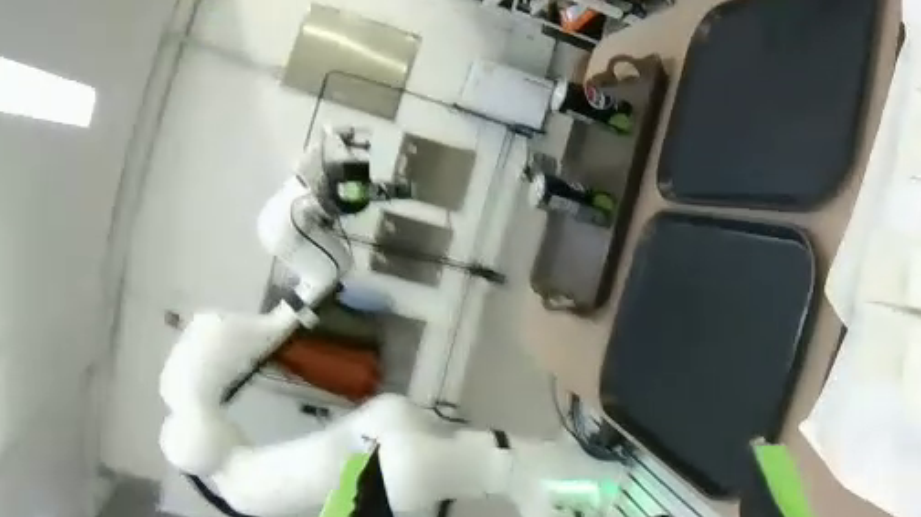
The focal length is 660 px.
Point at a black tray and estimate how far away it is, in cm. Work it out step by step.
Pixel: (713, 318)
Edges: (673, 468), (739, 219)
Size in the image = √((739 - 673)² + (468 - 219)²) = 258 px
Real size ≈ 26.0 cm
Distance from the camera = focal length · real size / size in the image = 660 · 26.0 / 258 = 66.5 cm
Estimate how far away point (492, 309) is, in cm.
377.2
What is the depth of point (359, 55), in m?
3.402
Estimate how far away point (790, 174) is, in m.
0.586
